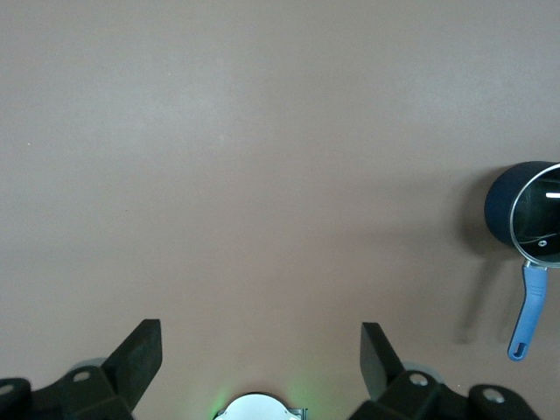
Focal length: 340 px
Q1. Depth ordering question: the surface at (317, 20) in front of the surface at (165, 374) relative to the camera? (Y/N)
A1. Y

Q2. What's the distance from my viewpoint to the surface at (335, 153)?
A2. approximately 60.3 cm

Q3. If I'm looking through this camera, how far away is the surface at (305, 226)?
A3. approximately 63.1 cm

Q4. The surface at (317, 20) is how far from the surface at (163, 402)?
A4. approximately 79.9 cm

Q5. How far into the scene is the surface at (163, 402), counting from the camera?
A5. approximately 71.2 cm

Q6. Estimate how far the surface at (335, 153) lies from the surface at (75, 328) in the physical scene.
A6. approximately 61.9 cm

